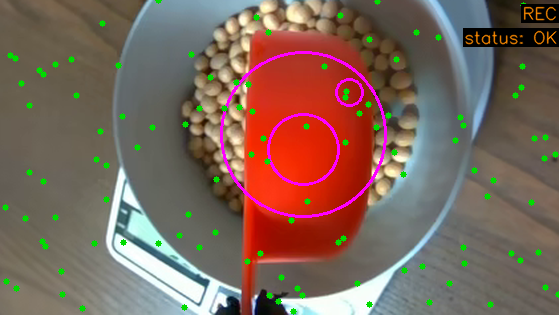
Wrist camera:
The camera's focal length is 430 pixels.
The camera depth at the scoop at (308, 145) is 10.1cm.
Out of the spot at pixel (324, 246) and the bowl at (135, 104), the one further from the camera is the bowl at (135, 104).
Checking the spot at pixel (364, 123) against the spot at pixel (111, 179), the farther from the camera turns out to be the spot at pixel (111, 179).
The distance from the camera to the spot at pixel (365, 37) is 16.2cm.
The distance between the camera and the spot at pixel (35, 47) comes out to 26.8cm.
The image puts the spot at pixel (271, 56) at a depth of 10.7cm.
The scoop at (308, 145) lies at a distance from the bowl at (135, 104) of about 8.9cm.
